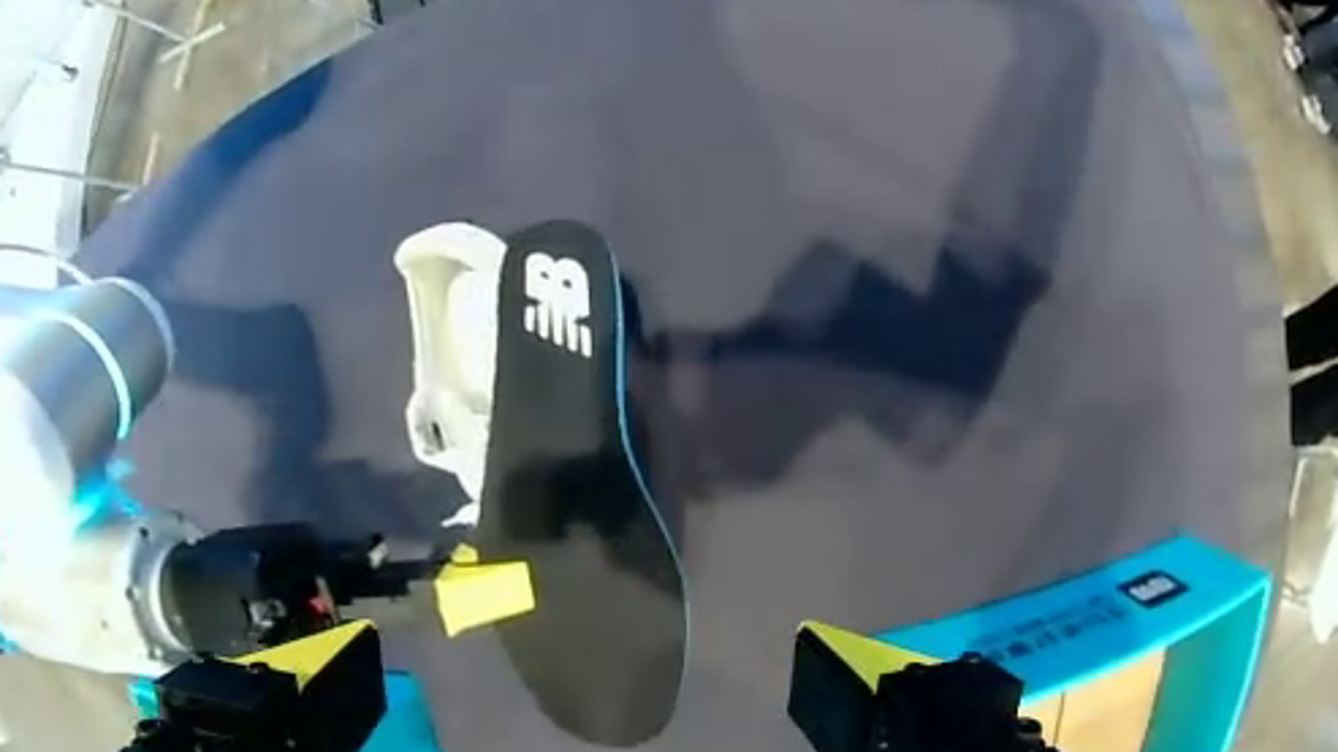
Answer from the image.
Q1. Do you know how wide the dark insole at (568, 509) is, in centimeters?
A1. 7.0 cm

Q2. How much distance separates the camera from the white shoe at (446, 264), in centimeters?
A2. 36.2 cm

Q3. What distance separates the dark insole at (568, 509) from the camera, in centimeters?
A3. 24.2 cm

